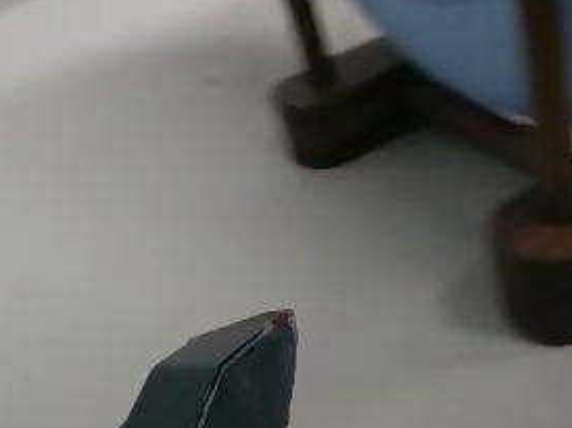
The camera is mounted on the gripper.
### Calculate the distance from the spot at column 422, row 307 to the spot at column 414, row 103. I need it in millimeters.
69 millimetres

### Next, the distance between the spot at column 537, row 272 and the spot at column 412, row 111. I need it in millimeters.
89 millimetres

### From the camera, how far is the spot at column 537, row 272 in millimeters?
140 millimetres

